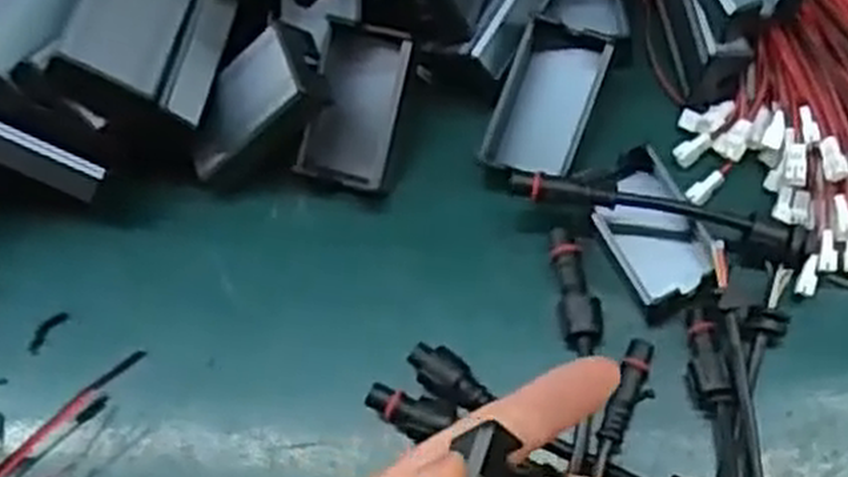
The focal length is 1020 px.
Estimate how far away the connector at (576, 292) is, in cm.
32.6
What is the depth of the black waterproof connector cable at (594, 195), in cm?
32.4
